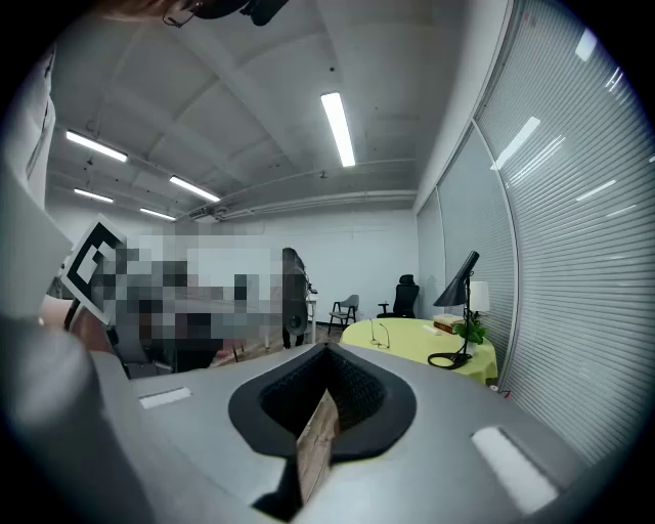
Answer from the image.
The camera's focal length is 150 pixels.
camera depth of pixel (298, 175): 268 cm.
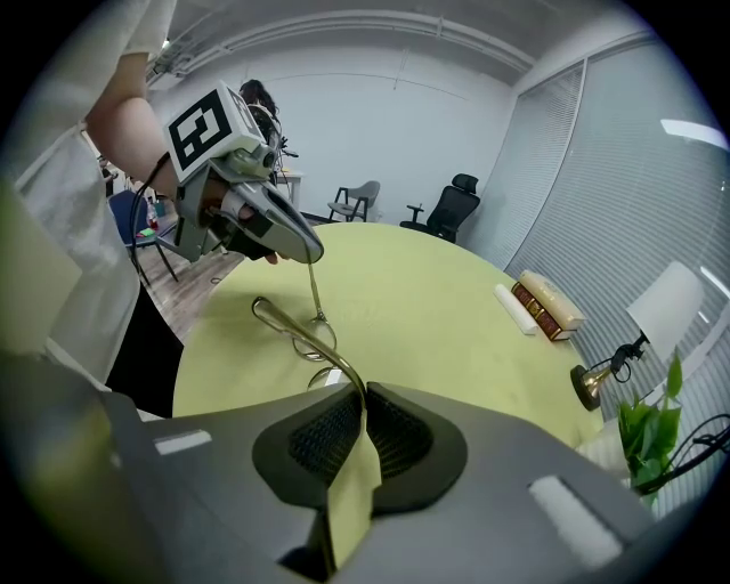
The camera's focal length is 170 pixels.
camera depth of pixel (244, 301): 22 cm.
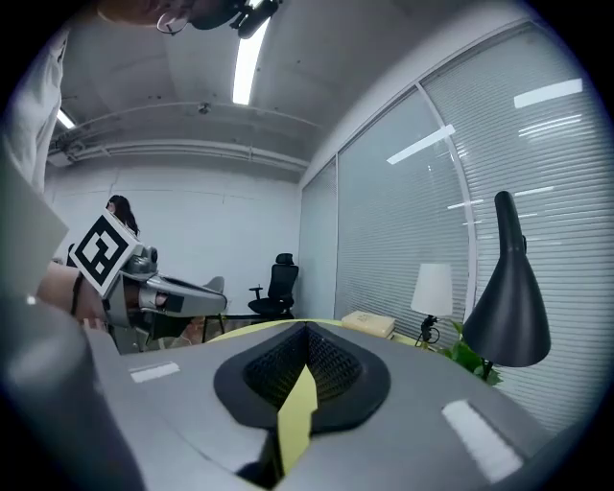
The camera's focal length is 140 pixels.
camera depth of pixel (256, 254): 241 cm.
